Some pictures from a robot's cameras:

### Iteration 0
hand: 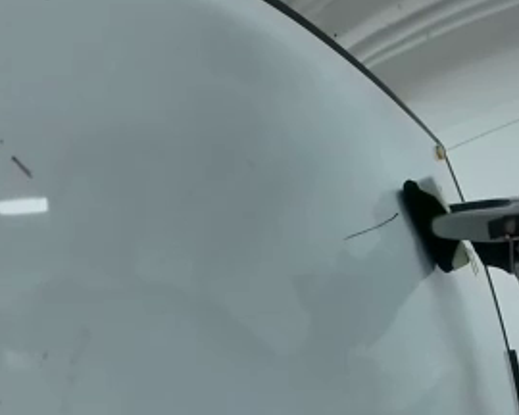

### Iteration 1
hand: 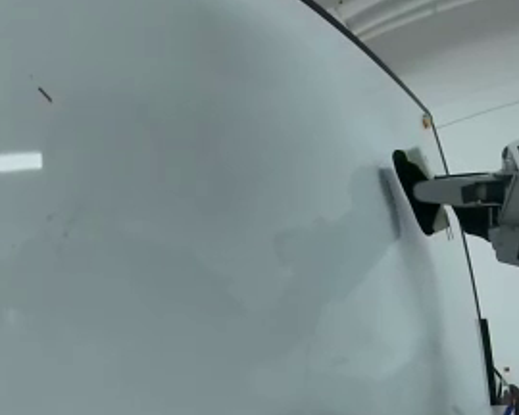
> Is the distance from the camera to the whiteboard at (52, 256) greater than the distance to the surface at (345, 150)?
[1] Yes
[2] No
[2] No
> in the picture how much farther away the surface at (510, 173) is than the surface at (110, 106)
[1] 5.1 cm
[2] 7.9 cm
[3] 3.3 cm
[2] 7.9 cm
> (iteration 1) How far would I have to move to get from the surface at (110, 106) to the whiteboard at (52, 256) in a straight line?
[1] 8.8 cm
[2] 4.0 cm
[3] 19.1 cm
[1] 8.8 cm
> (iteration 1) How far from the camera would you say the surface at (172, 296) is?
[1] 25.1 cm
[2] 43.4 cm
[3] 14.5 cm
[3] 14.5 cm
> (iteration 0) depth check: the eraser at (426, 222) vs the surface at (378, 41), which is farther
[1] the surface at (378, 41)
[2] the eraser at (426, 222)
[1] the surface at (378, 41)
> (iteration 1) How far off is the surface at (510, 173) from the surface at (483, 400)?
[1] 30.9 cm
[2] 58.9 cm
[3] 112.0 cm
[2] 58.9 cm
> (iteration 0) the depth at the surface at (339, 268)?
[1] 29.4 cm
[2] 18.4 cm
[2] 18.4 cm
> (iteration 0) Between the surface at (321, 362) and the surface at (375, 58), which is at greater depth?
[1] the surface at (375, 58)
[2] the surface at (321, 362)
[1] the surface at (375, 58)
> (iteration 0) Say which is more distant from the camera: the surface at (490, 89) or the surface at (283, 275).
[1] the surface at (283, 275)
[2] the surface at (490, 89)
[2] the surface at (490, 89)
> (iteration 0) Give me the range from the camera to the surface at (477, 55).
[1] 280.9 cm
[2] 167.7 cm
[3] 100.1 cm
[2] 167.7 cm
